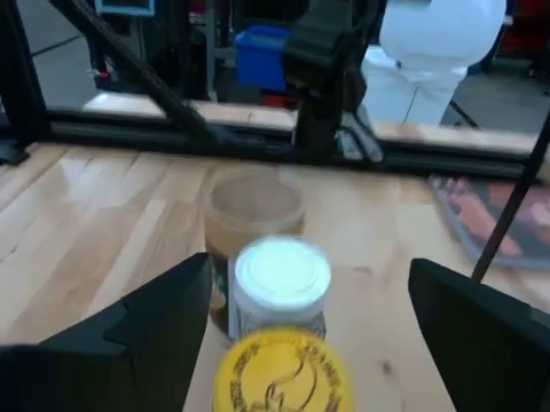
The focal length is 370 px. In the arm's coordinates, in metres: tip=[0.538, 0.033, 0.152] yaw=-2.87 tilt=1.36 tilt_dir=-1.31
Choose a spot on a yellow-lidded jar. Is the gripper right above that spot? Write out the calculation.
Yellow-lidded jar: at (282, 373)
Where the gripper would land: (299, 360)
Gap right in the picture: about -0.006 m
Gap up in the picture: about -0.004 m
Picture right, in the arm's axes = (cos(yaw), sin(yaw)) = (cos(-2.87), sin(-2.87)) = (-0.963, -0.268)
Picture up, in the arm's axes = (-sin(yaw), cos(yaw)) = (0.268, -0.963)
Move = gap right * picture right + gap up * picture up = -0.006 * (-0.963, -0.268) + (-0.004) * (0.268, -0.963) = (0.005, 0.005) m
Goal = tip + move = (0.538, 0.033) + (0.005, 0.005) = (0.543, 0.038) m
Distance to move = sqrt(0.005^2 + 0.005^2) = 0.007 m
Lined up (within 0.02 m)? 0.007 < 0.02, so yes
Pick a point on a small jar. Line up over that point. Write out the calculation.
Small jar: at (282, 276)
Where the gripper would land: (299, 360)
Gap right in the picture: about -0.006 m
Gap up in the picture: about 0.043 m
Picture right, in the arm's axes = (cos(yaw), sin(yaw)) = (cos(-2.87), sin(-2.87)) = (-0.963, -0.268)
Picture up, in the arm's axes = (-sin(yaw), cos(yaw)) = (0.268, -0.963)
Move = gap right * picture right + gap up * picture up = -0.006 * (-0.963, -0.268) + 0.043 * (0.268, -0.963) = (0.017, -0.040) m
Goal = tip + move = (0.538, 0.033) + (0.017, -0.040) = (0.555, -0.007) m
Distance to move = sqrt(0.017^2 + (-0.040)^2) = 0.043 m
Lined up before the move (within 0.02 m)? 0.043 >= 0.02, so no
